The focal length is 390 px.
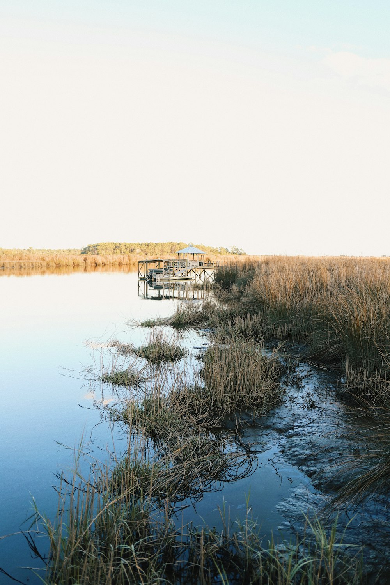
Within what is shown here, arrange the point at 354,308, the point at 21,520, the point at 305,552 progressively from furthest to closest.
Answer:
the point at 354,308 > the point at 21,520 > the point at 305,552

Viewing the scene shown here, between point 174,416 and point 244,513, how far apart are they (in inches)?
54.7

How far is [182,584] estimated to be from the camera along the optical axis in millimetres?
1910

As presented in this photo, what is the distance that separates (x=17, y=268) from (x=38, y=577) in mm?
37623

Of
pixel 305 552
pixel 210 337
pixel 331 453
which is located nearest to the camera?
pixel 305 552

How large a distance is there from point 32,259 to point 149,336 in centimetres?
3685

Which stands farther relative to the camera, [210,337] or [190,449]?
[210,337]

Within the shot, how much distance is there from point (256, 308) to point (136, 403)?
5.64m

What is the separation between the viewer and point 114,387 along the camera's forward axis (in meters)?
5.24

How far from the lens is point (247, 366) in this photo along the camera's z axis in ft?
15.2

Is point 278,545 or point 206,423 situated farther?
point 206,423

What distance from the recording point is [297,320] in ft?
23.9

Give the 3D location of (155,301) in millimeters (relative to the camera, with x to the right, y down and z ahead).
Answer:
(-1599, 354, 15773)

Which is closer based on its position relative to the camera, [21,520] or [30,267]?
[21,520]

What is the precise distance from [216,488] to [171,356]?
390 centimetres

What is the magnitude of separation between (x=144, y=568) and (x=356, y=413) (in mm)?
2506

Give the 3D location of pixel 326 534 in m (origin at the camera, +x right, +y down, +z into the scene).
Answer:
(0.71, 1.30, 2.10)

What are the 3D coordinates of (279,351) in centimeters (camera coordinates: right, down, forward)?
(138, 97, 638)

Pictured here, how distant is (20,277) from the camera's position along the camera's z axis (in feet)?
86.8

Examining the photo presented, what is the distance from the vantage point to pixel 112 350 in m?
7.51

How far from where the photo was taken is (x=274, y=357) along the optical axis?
5277mm

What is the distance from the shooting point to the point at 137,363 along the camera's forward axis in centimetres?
634

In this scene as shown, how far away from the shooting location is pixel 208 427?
3.70m
